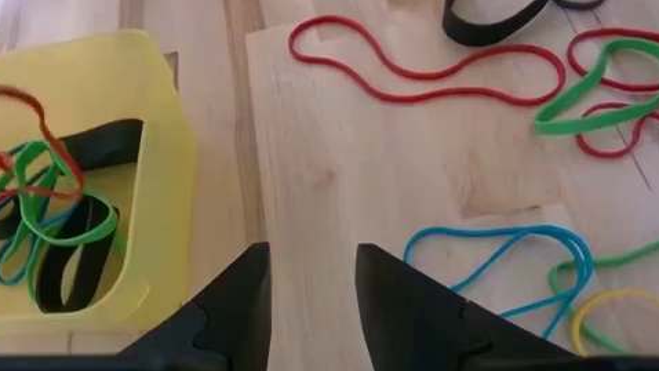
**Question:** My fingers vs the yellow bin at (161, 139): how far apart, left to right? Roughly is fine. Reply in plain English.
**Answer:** My estimate is 6 cm to the left.

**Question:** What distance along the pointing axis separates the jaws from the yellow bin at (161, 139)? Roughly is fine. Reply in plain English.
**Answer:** About 9 cm, forward only.

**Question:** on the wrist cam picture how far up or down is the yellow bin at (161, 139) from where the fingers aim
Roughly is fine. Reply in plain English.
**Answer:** Should be 1 cm up.

